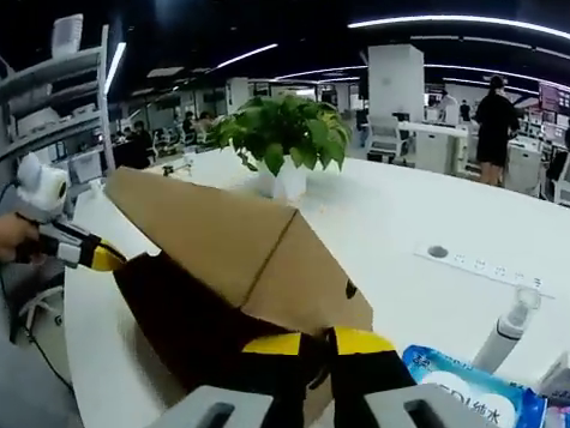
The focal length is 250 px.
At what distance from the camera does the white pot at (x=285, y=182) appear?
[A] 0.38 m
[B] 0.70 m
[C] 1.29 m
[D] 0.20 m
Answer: B
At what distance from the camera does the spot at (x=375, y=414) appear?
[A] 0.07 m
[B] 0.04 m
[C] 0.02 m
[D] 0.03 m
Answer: B
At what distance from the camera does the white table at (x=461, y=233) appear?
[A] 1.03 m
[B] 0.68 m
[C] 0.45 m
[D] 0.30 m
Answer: C
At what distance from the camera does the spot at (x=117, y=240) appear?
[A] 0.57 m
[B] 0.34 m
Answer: A
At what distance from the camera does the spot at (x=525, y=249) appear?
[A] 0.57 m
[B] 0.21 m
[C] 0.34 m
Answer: C
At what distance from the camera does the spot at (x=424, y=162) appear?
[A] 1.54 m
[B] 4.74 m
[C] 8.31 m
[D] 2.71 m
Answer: D
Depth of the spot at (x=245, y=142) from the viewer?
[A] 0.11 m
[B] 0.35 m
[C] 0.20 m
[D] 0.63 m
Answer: D
